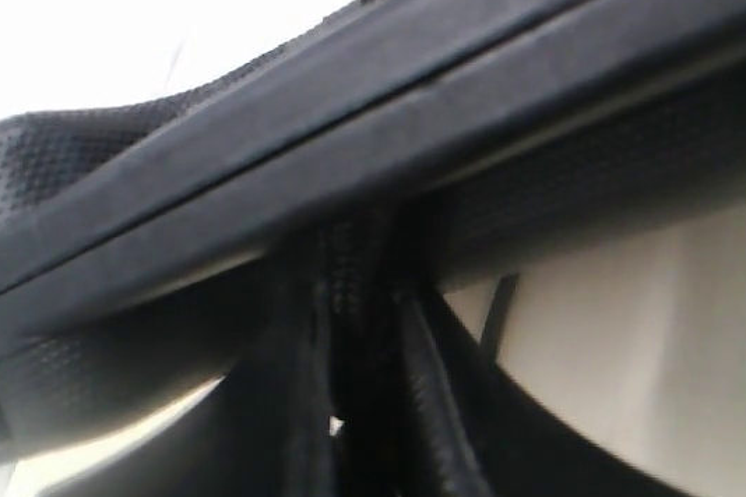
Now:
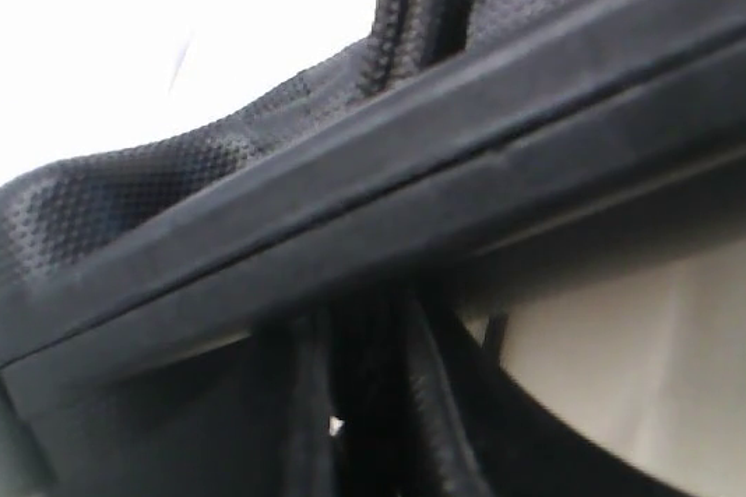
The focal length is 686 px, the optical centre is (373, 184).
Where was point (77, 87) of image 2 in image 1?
[73, 82]
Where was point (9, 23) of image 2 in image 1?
[3, 18]
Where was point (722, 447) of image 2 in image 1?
[717, 436]
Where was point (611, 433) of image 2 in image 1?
[606, 423]
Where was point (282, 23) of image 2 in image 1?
[278, 17]
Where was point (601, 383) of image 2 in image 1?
[596, 374]
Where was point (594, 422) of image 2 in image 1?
[589, 412]
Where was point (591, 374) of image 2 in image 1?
[586, 365]
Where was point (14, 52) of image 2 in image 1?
[9, 47]
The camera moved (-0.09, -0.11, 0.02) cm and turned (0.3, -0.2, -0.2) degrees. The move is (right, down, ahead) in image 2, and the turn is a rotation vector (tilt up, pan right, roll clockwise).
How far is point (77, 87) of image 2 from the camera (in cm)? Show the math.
Match in image 1: (73, 82)
Lens distortion: small
Corrected for the turn = (73, 82) rotated by (-0.3, 0.2, 0.2) degrees = (76, 85)
Shift in y = 85 − 87 = -2 px, too small to triangulate
Depth ≈ 47.1 cm
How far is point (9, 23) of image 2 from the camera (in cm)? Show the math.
Match in image 1: (3, 18)
Lens distortion: small
Corrected for the turn = (3, 18) rotated by (-0.3, 0.2, 0.2) degrees = (7, 21)
Shift in x = 7 − 9 = -2 px, too small to triangulate
Depth ≈ 43.7 cm
